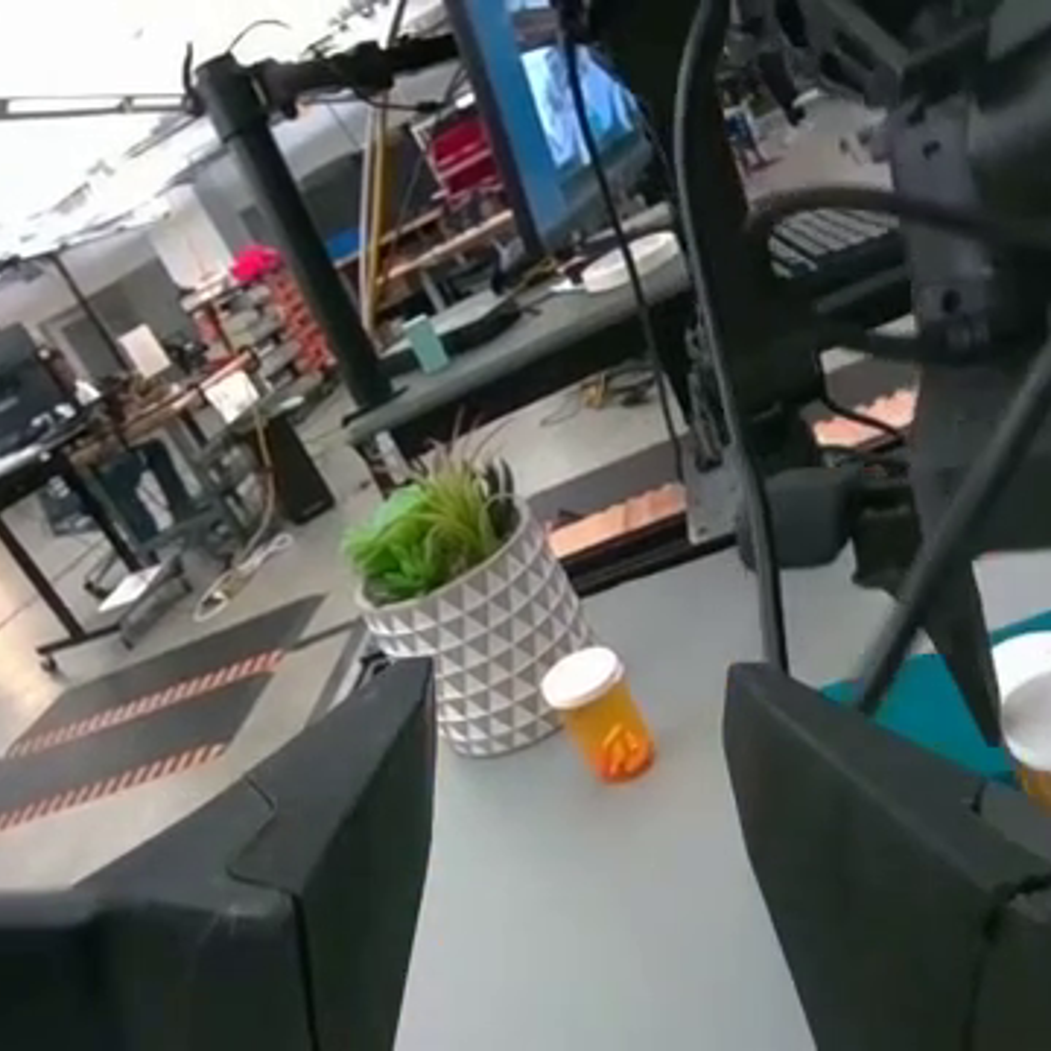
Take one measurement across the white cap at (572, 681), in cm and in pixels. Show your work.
True size ≈ 4.5 cm
Edges: (544, 696), (617, 659)
Apparent size = √((617 − 544)² + (696 − 659)²) = 82 px
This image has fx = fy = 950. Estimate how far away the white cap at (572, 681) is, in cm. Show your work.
Distance = focal length × true size / apparent size = 950 × 4.5 / 82 = 52.1 cm
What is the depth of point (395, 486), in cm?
106.4
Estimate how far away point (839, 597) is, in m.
0.578
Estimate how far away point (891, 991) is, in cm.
7.1
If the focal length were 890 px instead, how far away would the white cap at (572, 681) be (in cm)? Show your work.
Distance = focal length × true size / apparent size = 890 × 4.5 / 82 = 48.8 cm
